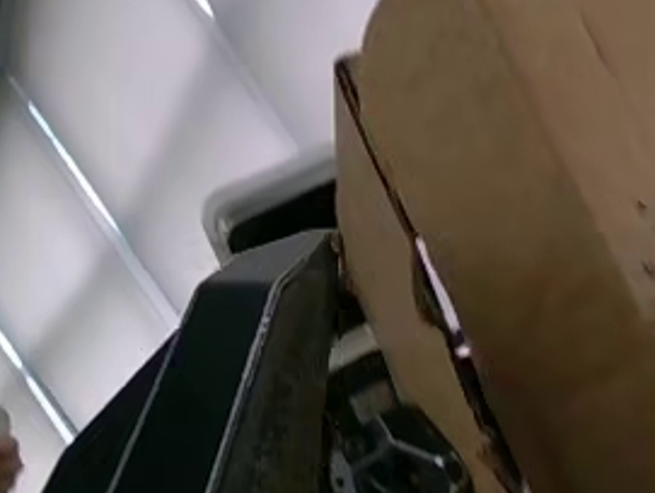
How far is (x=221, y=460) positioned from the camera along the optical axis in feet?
0.216

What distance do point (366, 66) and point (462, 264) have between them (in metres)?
0.026

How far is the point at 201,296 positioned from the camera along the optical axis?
8.2 cm

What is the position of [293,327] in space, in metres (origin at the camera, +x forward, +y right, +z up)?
(0.082, -0.003, -0.007)

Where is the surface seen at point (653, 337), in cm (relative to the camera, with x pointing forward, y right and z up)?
(8.7, 3.1, -0.9)

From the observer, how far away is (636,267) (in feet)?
0.296

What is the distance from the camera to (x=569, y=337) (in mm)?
93

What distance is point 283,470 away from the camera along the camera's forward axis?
0.079 meters

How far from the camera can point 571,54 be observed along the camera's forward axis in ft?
0.335

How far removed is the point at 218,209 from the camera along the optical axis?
0.672 feet

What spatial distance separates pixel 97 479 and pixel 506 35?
57mm

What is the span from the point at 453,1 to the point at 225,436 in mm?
53

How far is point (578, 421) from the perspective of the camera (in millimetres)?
92

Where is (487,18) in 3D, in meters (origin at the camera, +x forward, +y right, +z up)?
(0.096, 0.016, 0.024)

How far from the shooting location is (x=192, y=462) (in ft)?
0.216

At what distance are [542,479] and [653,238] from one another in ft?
0.089

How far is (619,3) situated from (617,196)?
36 mm
